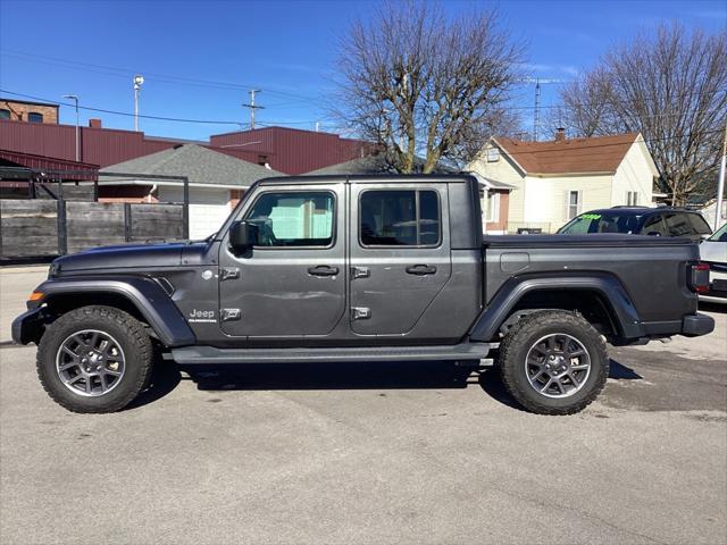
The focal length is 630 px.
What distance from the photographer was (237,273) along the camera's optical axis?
16.8 feet

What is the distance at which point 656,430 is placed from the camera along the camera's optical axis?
16.1 feet

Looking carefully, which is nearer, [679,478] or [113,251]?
[679,478]

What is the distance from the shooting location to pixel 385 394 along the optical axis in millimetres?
5789

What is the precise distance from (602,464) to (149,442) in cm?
322

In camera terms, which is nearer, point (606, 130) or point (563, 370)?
point (563, 370)

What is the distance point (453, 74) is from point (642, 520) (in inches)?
922

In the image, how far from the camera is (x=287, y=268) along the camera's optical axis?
513 cm

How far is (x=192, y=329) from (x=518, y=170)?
33577 millimetres

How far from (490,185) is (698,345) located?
25.7m

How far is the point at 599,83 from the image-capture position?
133ft

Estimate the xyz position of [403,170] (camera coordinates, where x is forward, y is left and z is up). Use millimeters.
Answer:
(26016, -1673, 4217)

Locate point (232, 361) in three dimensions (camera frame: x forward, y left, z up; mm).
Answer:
(5152, 1078, -733)

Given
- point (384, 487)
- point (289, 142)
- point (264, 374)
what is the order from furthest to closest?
point (289, 142) > point (264, 374) > point (384, 487)

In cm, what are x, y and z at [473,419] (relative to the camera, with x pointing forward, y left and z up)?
(512, -90, -120)

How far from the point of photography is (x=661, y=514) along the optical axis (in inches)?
141

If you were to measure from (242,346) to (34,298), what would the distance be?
176 centimetres

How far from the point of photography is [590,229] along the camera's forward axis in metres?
11.3

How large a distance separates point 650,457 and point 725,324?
6296 mm

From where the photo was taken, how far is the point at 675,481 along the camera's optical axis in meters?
3.99

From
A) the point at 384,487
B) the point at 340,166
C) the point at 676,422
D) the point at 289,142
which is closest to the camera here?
the point at 384,487

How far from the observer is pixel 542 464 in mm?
4238
